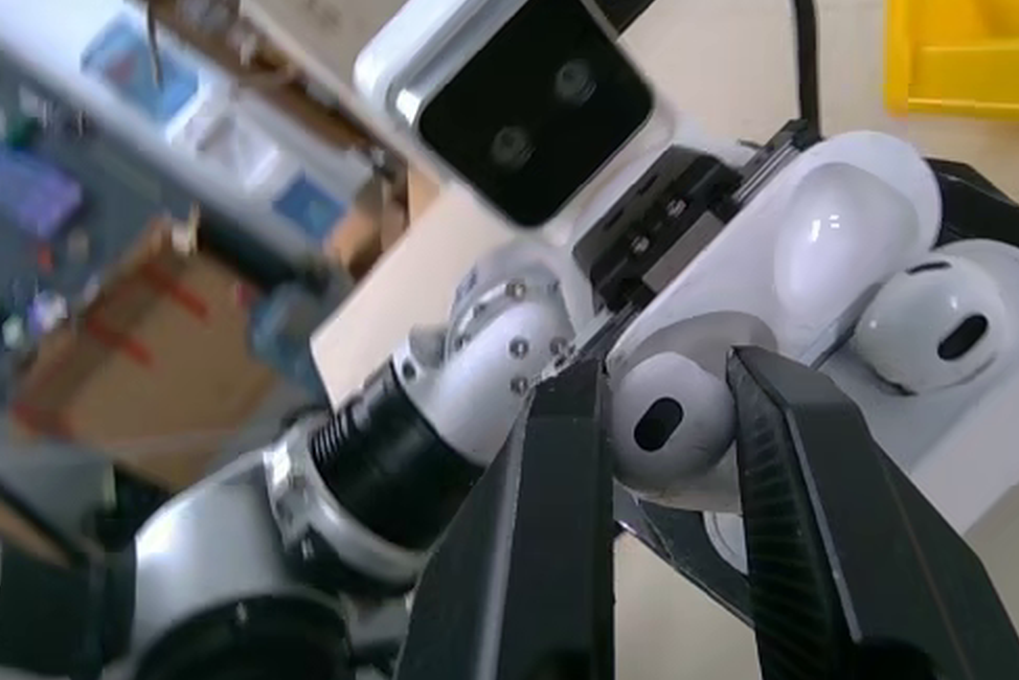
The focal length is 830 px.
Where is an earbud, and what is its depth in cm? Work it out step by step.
Location: (930, 329)
Opposite edges: (872, 367), (995, 285)
Apparent size = √((995 - 872)² + (367 - 285)²) = 148 px
Actual size ≈ 2.1 cm
Distance from the camera = focal length · actual size / apparent size = 830 · 2.1 / 148 = 11.8 cm
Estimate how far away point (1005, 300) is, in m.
0.120
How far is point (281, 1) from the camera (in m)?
1.006
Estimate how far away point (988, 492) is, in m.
0.129
